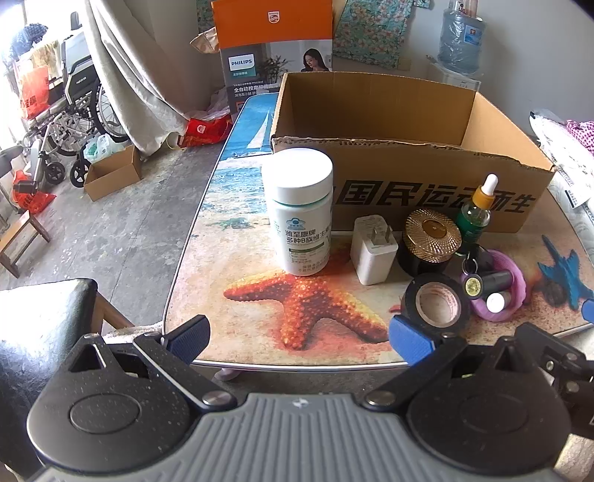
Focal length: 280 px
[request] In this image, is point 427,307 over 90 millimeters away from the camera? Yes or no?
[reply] Yes.
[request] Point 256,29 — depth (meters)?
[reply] 0.780 meters.
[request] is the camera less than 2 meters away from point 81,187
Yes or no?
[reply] Yes.
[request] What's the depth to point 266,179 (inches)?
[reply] 7.5 inches.
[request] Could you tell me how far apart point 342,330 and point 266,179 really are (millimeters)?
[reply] 140 millimeters.
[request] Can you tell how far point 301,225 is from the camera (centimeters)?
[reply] 21.1 centimeters.
